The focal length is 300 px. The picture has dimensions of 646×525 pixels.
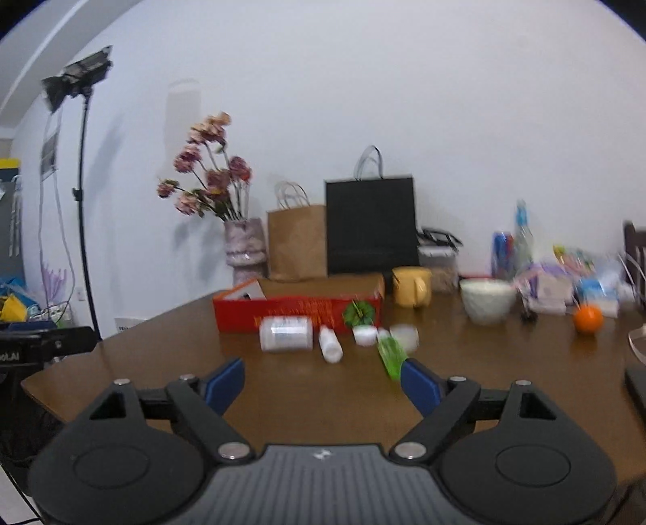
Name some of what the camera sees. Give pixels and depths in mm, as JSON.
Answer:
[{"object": "yellow mug", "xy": [411, 286], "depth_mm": 671}, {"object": "white bowl", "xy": [487, 301], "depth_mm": 503}, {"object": "white jar lid", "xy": [364, 335], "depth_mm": 492}, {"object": "large white bottle", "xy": [286, 333], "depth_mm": 470}, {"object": "light stand", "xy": [80, 202], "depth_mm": 806}, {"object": "green bottle", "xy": [391, 355], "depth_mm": 386}]

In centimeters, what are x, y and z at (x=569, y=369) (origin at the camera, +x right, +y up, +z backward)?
(34.7, -11.0, -30.7)

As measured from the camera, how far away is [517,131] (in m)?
0.702

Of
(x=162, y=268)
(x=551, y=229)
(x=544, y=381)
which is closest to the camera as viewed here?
(x=544, y=381)

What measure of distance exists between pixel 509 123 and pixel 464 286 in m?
0.605

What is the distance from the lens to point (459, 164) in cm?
79.0

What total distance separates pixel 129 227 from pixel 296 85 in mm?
970

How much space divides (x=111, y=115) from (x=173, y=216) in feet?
2.661

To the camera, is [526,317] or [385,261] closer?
[526,317]

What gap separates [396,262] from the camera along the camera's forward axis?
798 mm

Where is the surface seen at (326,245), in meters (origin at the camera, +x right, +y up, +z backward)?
(0.009, 0.129, -0.849)

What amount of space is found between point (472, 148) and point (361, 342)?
709mm

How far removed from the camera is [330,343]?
43.7 centimetres

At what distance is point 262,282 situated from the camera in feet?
2.593

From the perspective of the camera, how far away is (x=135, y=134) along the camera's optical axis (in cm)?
107.2

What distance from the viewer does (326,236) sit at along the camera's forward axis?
0.880m

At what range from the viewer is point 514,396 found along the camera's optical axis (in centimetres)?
7.3

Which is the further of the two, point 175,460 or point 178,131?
point 178,131
